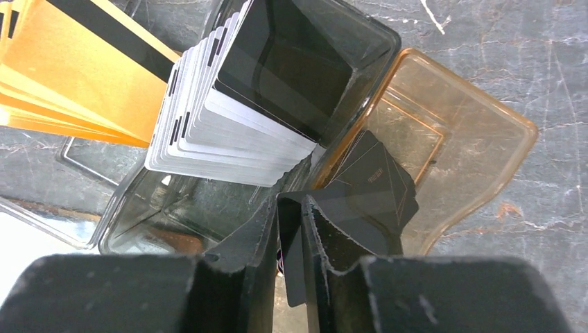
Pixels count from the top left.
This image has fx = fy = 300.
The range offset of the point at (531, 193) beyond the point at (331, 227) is 12 centimeters.
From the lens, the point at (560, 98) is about 21 centimeters away.
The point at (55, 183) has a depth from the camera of 20 centimeters.
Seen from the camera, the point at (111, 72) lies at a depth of 16 centimeters.
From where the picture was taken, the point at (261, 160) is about 18 centimeters away.
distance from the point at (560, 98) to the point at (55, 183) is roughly 36 centimeters
